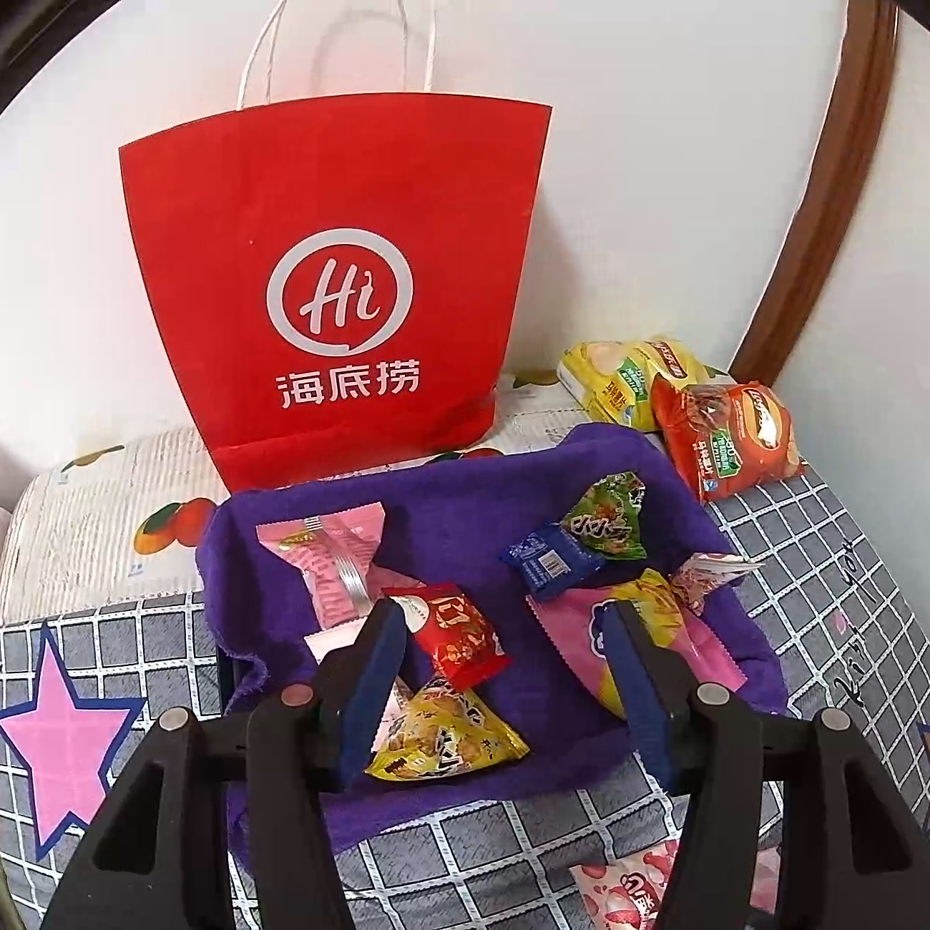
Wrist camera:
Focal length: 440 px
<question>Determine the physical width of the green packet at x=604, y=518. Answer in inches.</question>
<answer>It's about 2.1 inches across.</answer>
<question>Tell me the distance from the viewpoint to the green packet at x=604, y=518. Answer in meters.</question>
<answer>Roughly 0.298 meters from the viewpoint.</answer>
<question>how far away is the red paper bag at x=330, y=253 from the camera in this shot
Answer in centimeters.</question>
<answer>I'd say 19.3 centimeters.</answer>
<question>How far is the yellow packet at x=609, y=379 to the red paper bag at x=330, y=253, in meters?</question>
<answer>It comes to 0.278 meters.</answer>
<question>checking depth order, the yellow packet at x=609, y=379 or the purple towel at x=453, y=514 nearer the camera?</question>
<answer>The purple towel is nearer the lens.</answer>
